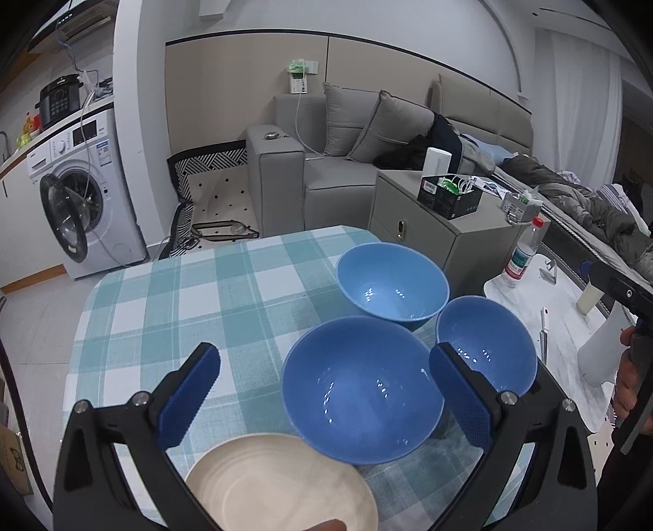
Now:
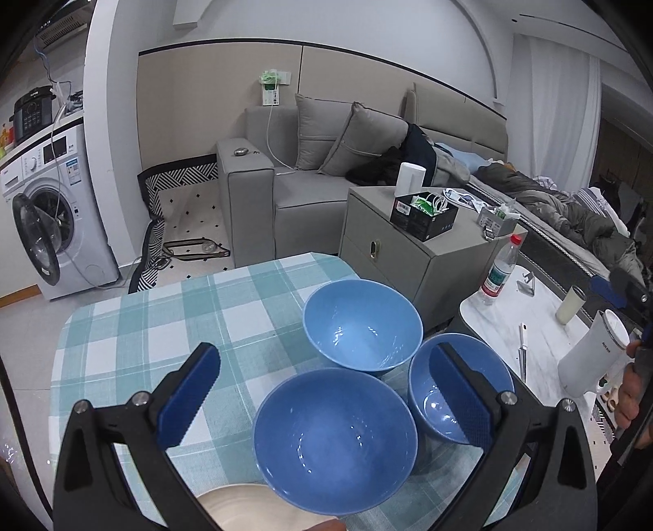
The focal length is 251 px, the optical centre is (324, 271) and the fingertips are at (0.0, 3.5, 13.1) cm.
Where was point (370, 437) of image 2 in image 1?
[396, 389]
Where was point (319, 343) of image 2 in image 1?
[351, 295]
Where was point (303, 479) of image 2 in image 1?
[325, 426]
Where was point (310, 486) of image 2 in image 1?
[332, 434]
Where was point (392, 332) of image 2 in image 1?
[419, 296]
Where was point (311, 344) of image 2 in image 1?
[344, 296]
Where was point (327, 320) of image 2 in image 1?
[358, 280]
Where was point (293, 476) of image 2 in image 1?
[316, 423]
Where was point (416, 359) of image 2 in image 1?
[443, 315]
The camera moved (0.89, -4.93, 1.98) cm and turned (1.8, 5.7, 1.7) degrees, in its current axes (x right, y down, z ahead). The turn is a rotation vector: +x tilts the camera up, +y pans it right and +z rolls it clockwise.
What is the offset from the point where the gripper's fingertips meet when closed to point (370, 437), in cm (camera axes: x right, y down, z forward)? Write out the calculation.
Same point in image 1: (396, 389)
Lens distortion: too large to triangulate
Depth by eye ≈ 25.4 cm
Right of the camera ≈ 5.6 cm
Down from the camera ≈ 20.3 cm
Offset = (right, down, depth) - fingertips = (5.6, 20.3, 25.4) - (0.0, 3.5, 13.1) = (5.6, 16.8, 12.3) cm
Between the fingers? no
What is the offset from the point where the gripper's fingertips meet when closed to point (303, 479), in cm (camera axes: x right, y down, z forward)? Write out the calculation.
Same point in image 1: (325, 426)
Lens distortion: too large to triangulate
Depth by eye ≈ 20.7 cm
Right of the camera ≈ -2.4 cm
Down from the camera ≈ 23.2 cm
Offset = (right, down, depth) - fingertips = (-2.4, 23.2, 20.7) - (0.0, 3.5, 13.1) = (-2.4, 19.7, 7.6) cm
Between the fingers? no
